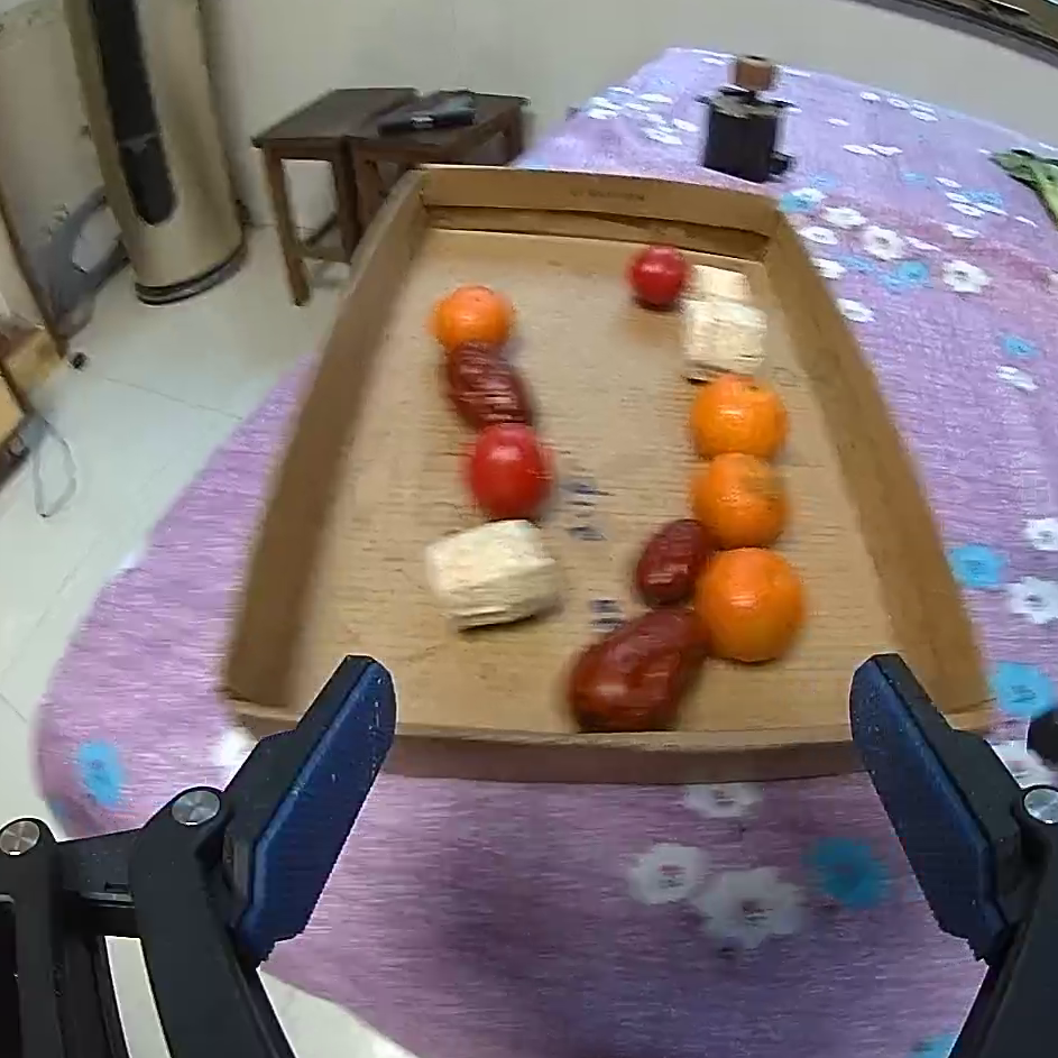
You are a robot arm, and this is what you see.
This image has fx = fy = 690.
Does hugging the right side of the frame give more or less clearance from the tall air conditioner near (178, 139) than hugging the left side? More
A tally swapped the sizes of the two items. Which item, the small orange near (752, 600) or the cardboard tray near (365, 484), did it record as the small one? The cardboard tray
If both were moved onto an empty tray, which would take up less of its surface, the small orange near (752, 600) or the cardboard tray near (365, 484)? The small orange
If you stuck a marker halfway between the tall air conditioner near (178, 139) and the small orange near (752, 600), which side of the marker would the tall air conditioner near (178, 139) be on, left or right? Left
